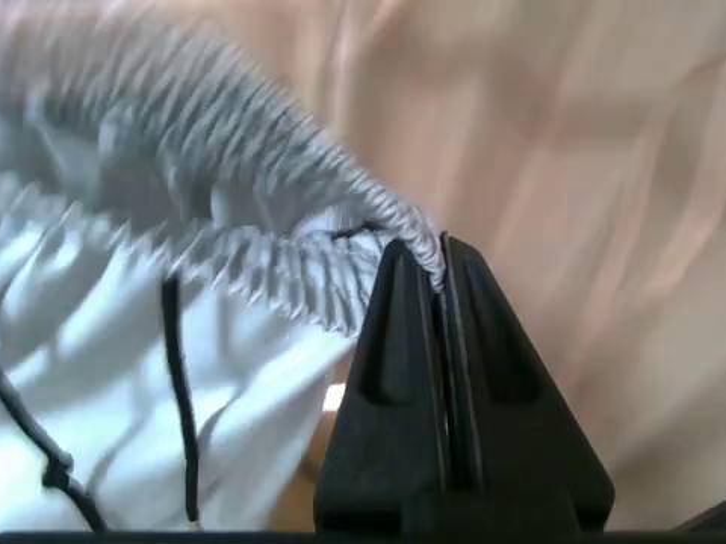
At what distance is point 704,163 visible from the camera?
484 millimetres

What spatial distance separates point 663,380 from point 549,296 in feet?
0.681

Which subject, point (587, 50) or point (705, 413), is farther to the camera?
point (705, 413)

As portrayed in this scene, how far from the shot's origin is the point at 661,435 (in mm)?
755

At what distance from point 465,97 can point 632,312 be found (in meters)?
0.359

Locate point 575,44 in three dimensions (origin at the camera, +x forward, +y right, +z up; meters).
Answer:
(0.465, 0.206, 0.220)

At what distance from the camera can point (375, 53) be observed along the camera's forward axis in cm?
56.0

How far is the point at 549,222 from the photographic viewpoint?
0.606 metres

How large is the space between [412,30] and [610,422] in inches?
26.38

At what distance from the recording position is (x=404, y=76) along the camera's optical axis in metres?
0.564

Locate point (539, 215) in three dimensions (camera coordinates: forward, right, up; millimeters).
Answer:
(606, 221, 71)

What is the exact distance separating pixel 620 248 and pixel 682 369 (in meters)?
0.220

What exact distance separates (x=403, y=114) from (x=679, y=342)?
1.546 ft

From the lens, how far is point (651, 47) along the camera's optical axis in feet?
1.445

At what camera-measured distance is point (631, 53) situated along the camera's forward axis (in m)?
0.450

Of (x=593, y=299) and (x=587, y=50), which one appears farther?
(x=593, y=299)

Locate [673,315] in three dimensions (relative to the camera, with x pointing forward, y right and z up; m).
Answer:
(0.607, 0.400, -0.055)

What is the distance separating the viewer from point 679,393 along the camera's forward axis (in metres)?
0.684

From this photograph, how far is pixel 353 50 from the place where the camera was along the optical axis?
0.577m

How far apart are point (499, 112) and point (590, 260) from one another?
22.6 centimetres
